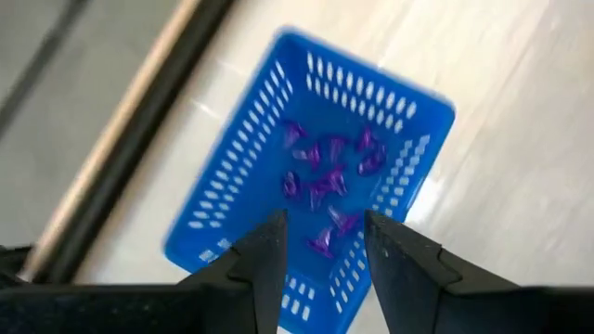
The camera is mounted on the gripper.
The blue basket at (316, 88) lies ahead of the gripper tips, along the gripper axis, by 5.0 in.
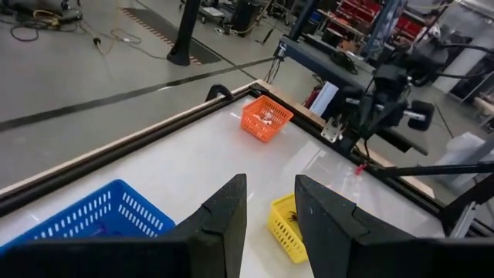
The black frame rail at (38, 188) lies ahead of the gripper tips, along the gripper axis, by 8.2 in.
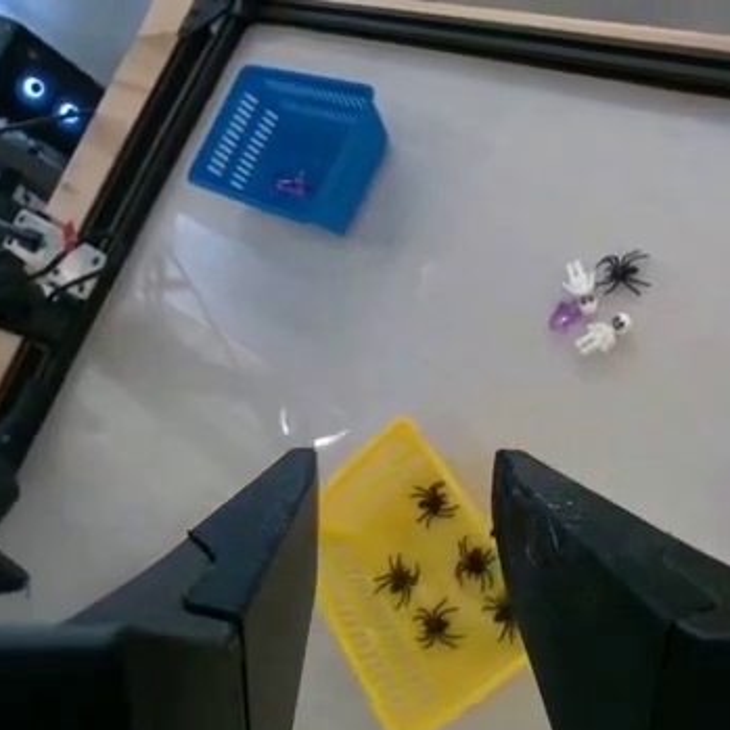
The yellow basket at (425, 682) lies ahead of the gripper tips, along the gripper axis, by 8.8 in.
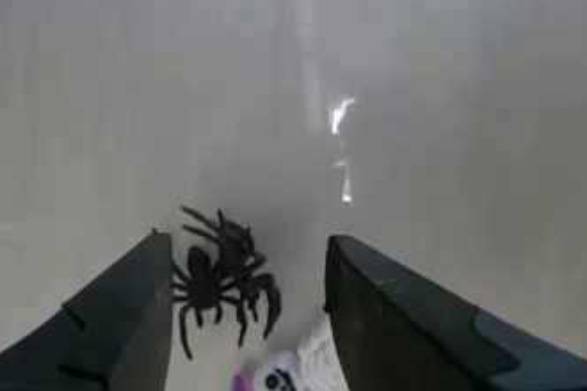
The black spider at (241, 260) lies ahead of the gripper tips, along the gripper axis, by 1.2 in.
